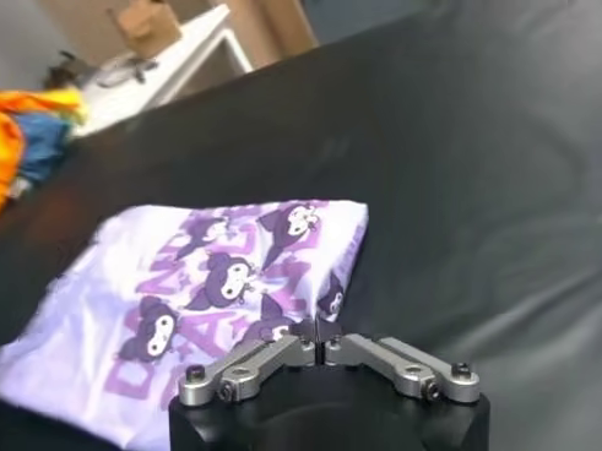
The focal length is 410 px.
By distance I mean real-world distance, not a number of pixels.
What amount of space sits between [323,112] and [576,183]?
0.271m

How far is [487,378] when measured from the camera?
0.181 m

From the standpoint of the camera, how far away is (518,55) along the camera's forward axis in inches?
12.75

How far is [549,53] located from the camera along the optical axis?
30.5 cm

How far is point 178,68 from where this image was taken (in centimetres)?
102.8

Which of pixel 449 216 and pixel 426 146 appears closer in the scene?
pixel 449 216

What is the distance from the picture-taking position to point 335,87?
0.466 m

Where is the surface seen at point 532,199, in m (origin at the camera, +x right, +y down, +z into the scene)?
(0.132, -0.015, 0.231)

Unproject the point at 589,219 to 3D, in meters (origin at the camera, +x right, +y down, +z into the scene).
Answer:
(0.147, -0.003, 0.206)

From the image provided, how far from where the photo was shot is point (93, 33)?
2.218 metres

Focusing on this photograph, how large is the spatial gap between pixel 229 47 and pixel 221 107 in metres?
0.646

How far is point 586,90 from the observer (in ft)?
0.863

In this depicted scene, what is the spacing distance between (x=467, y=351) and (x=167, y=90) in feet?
3.145

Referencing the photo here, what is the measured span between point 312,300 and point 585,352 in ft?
0.425

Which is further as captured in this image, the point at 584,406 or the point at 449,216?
the point at 449,216

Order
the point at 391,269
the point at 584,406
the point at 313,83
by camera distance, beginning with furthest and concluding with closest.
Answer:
the point at 313,83 > the point at 391,269 > the point at 584,406

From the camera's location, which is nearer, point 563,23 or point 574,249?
point 574,249

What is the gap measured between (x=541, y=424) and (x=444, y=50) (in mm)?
338

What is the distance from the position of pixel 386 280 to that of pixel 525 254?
7.7 cm

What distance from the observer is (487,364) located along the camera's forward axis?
0.185 m

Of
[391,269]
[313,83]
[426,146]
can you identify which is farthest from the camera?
[313,83]

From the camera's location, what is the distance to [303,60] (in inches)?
22.70

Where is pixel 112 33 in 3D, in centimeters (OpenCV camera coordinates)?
(-104.0, -105.4, 221.2)
